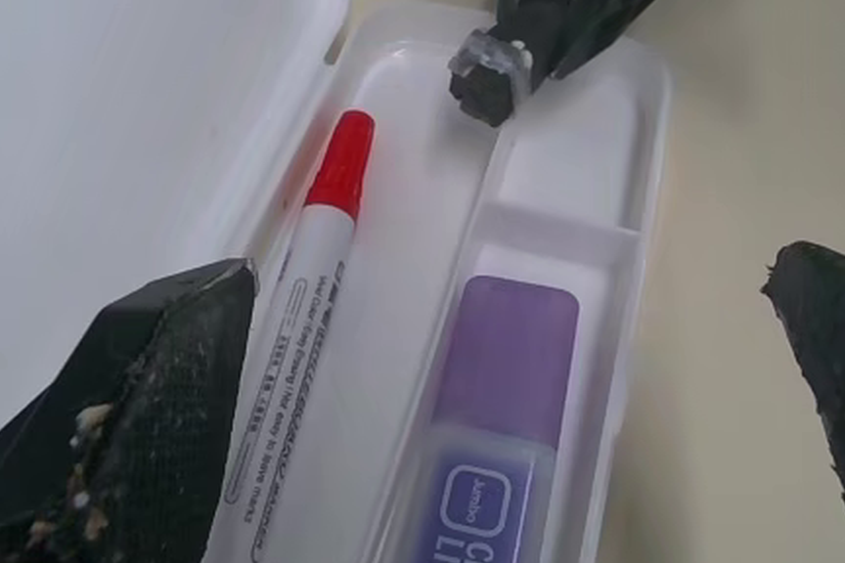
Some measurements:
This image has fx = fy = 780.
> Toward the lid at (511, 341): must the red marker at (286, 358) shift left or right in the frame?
right
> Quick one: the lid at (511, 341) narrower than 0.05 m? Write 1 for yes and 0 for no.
1
